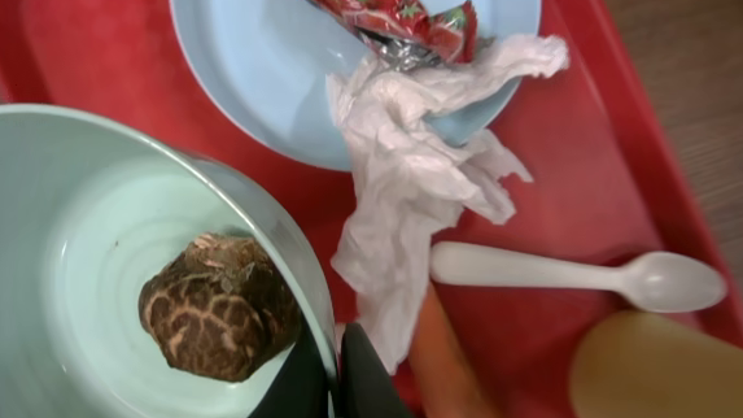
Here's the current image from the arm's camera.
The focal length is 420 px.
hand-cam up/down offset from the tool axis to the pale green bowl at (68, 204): 16 millimetres up.
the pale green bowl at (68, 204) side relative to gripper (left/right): Left.
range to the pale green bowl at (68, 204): 122 millimetres.
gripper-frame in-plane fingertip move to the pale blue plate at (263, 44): 38 millimetres left and 46 millimetres up.
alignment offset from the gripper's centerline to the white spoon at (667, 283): 176 millimetres right and 68 millimetres down.
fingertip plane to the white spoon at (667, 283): 108 millimetres.
